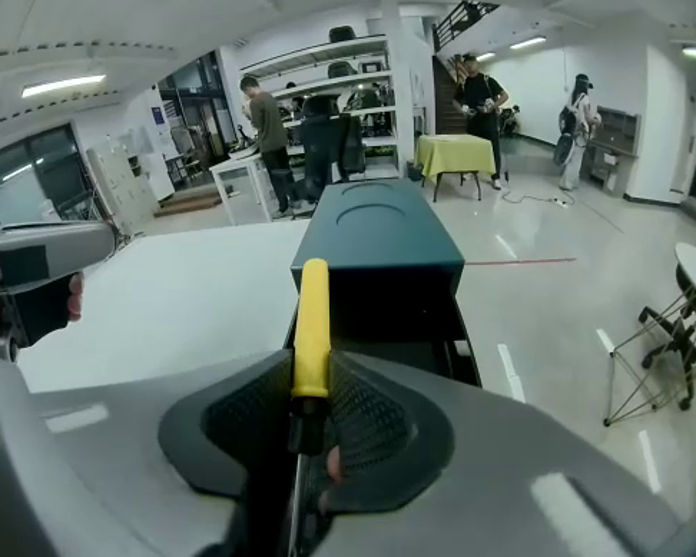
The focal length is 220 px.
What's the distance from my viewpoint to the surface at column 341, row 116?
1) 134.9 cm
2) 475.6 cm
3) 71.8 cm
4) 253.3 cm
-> 1)
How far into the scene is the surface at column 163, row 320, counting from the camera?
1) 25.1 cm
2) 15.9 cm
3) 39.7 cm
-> 1)
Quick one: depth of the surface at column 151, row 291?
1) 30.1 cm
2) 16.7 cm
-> 1)
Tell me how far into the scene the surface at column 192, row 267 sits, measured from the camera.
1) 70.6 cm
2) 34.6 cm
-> 2)
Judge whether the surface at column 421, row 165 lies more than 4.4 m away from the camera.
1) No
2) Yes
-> 1)
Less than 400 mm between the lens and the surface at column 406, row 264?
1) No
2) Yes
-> 2)
